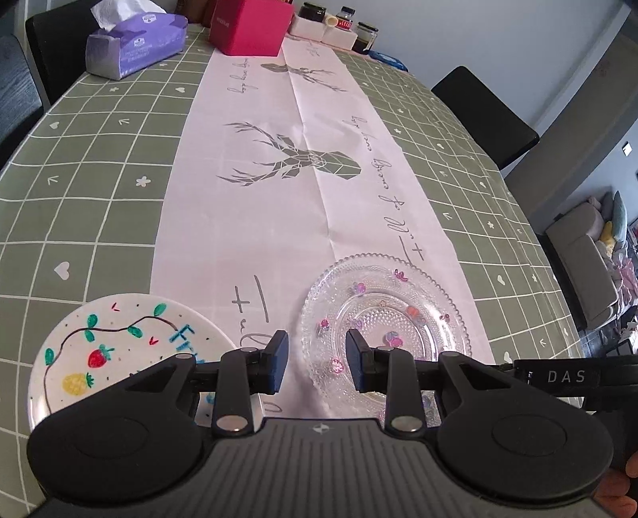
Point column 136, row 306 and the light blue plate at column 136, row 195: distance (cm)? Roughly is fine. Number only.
No light blue plate in this image.
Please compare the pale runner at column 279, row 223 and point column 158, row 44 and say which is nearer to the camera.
pale runner at column 279, row 223
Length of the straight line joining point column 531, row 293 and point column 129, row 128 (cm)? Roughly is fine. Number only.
54
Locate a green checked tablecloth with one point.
column 99, row 167
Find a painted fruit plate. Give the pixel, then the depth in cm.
column 116, row 350, 14cm
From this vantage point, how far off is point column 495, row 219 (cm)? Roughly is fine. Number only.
40
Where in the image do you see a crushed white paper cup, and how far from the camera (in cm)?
Not in this picture.
